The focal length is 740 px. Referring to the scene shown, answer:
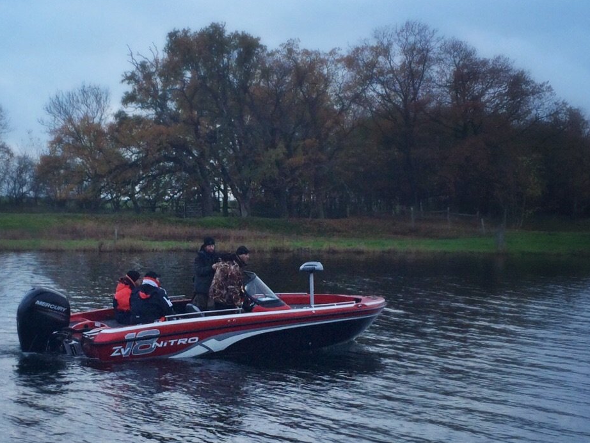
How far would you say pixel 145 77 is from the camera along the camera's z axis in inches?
1999

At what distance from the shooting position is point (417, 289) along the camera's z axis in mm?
22440

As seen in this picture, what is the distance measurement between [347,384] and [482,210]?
47.5m

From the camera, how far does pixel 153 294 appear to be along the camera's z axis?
1242 centimetres

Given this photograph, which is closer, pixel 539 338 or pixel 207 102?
pixel 539 338

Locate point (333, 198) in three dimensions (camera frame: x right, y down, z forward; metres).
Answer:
(3.00, -1.84, 58.11)

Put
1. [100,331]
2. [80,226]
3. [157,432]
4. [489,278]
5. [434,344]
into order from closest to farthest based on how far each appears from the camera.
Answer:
[157,432] < [100,331] < [434,344] < [489,278] < [80,226]

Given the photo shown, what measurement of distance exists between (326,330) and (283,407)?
3.31 m

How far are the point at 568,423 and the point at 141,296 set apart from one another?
6.91 m

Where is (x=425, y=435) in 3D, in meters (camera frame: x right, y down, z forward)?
(1.53, 2.50, 8.58)

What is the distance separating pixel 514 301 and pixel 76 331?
497 inches

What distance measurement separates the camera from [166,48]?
51126 millimetres

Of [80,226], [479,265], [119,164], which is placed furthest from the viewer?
[119,164]

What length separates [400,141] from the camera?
56748mm

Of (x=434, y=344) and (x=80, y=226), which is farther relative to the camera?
(x=80, y=226)

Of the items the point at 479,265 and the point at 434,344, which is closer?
the point at 434,344

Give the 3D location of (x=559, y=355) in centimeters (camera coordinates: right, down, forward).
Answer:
(478, 242, 1324)

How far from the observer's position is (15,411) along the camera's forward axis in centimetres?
925

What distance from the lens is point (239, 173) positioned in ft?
171

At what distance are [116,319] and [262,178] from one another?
38.5m

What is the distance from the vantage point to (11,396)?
9.92 metres

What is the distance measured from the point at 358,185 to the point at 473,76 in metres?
12.2

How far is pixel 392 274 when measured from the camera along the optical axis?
86.9 feet
